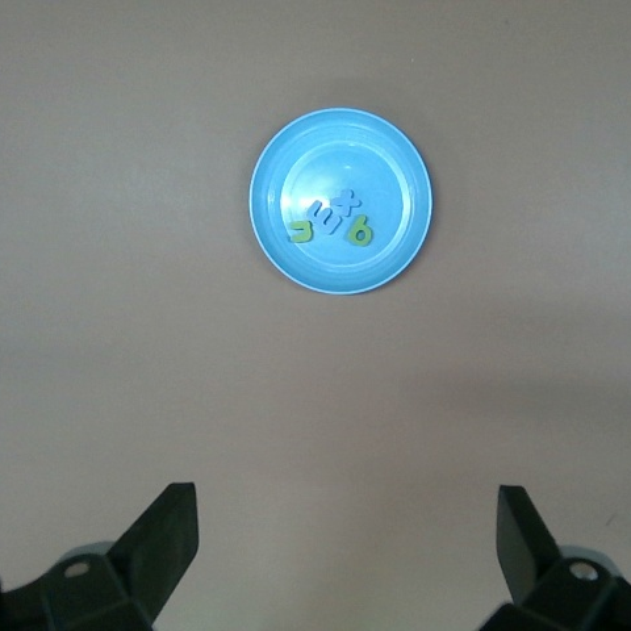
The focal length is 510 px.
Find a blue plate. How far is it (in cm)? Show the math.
Pixel: (341, 197)
Edge pixels: (341, 108), (341, 293)
Span in the image = 293 - 108 = 185 px
Real span ≈ 20.1 cm
Depth = focal length × real span / span in the image = 510 × 20.1 / 185 = 55.4 cm
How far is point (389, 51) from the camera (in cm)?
55.6
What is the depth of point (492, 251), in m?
0.588
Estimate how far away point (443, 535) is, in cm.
63.9
